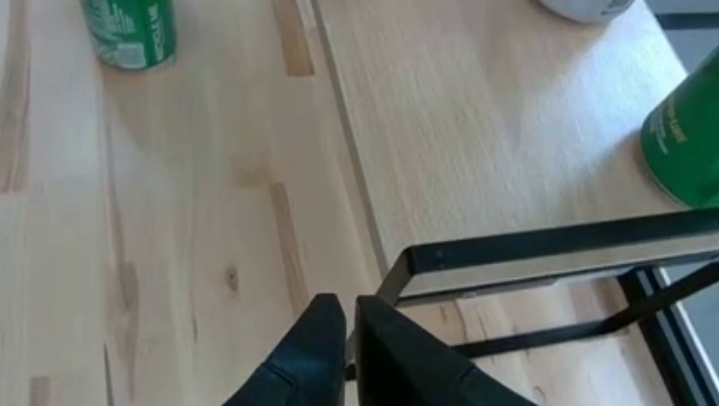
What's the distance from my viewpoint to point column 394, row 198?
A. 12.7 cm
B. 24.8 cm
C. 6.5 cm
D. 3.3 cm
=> B
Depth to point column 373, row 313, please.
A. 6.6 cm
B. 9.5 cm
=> B
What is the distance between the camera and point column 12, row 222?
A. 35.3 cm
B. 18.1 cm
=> A
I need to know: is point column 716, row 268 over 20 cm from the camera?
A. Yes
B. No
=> A
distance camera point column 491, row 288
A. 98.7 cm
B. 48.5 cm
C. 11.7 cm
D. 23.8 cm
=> D
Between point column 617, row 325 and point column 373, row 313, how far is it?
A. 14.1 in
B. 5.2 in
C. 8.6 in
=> A
